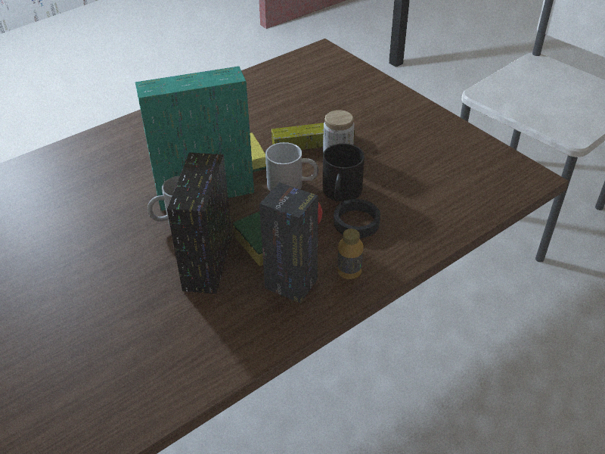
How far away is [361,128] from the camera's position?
5.490 feet

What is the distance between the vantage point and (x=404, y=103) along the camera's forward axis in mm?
1754

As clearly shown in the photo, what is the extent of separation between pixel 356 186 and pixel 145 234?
451 mm

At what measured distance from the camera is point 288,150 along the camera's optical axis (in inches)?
58.88

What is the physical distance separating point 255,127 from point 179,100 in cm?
40.5

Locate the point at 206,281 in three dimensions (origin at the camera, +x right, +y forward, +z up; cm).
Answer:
(-17.5, 125.7, -9.9)

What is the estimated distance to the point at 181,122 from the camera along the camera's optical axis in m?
1.32

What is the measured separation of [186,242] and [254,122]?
1.915ft

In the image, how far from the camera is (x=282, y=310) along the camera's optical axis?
1248 millimetres

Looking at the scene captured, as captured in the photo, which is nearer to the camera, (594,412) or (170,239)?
(170,239)

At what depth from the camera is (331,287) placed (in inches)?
50.78

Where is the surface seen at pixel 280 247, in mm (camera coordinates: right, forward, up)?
(-37, 1189, -36)

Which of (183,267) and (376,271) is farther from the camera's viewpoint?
(376,271)

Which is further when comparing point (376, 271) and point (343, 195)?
point (343, 195)

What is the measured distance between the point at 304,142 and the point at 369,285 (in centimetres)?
45.0

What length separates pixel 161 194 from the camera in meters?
1.43

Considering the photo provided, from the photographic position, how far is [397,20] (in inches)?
120.41
